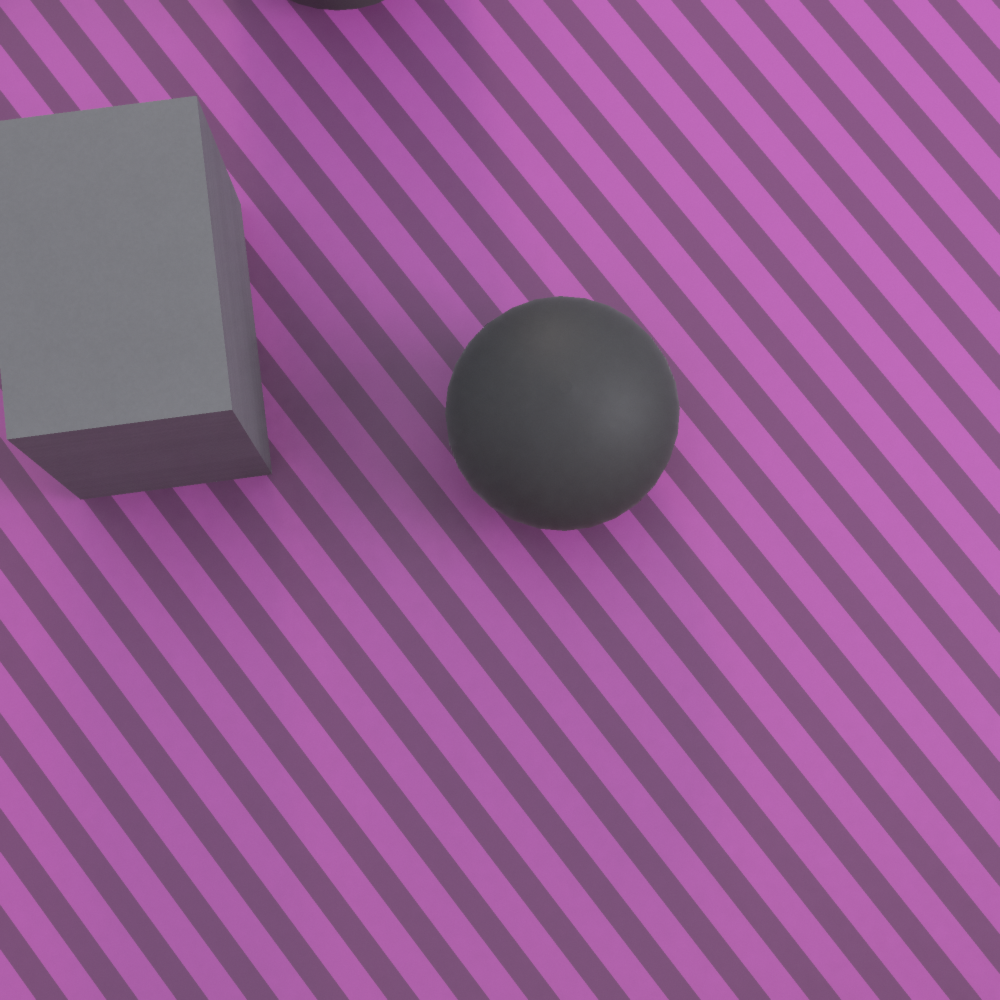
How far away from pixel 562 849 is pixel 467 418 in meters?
0.084

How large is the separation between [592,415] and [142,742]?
108 mm

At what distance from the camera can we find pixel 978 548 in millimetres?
370

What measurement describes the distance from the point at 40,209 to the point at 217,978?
0.143 meters

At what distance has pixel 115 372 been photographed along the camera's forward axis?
318 millimetres

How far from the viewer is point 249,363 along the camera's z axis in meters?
0.356

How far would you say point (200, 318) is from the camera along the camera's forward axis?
12.57 inches

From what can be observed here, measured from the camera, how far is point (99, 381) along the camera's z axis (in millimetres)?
317

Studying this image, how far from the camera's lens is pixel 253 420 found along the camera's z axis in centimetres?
35.0

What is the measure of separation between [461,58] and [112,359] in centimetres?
11.1

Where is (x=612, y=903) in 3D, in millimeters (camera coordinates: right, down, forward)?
(21, 75, 358)

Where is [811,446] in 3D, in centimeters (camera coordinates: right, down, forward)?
(6.0, -1.0, 37.3)

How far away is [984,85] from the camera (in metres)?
0.386

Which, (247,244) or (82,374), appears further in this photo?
(247,244)

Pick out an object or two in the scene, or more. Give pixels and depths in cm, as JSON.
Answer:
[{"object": "block", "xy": [127, 302], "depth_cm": 32.0}]

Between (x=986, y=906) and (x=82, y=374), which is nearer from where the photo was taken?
(x=82, y=374)

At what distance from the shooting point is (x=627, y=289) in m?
0.379

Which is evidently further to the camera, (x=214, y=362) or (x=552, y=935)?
(x=552, y=935)
